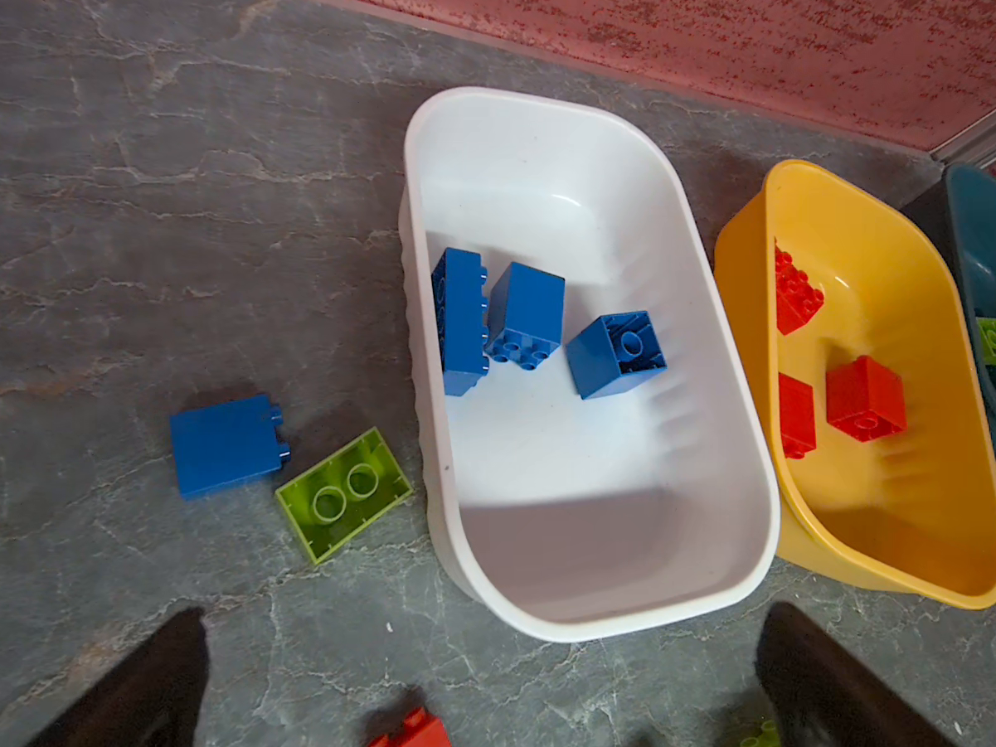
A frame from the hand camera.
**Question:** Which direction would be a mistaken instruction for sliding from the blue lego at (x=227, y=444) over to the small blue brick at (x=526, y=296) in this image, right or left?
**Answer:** Left.

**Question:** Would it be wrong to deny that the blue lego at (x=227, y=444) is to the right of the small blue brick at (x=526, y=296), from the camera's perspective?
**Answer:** No.

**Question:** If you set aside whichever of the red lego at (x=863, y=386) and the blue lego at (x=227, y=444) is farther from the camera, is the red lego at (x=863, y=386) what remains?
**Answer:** No.

